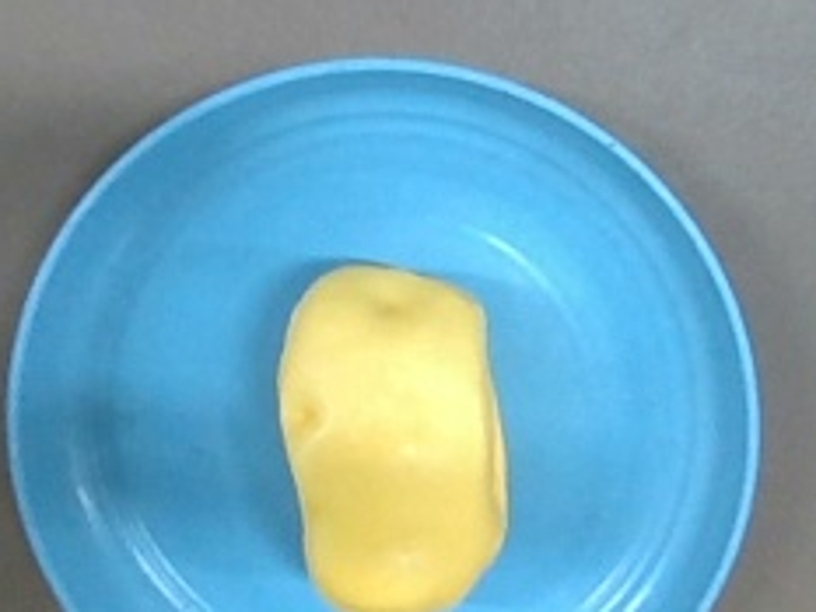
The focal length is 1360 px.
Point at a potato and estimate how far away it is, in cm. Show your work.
Location: (383, 445)
Edges: (288, 458), (503, 426)
Apparent size = √((503 - 288)² + (458 - 426)²) = 217 px
Physical size ≈ 5.2 cm
Depth = focal length · physical size / apparent size = 1360 · 5.2 / 217 = 32.6 cm
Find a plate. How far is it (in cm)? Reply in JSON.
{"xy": [155, 438], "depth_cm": 36.5}
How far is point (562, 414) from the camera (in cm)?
36.2
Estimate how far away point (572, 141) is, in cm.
34.0
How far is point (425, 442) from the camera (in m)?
0.317
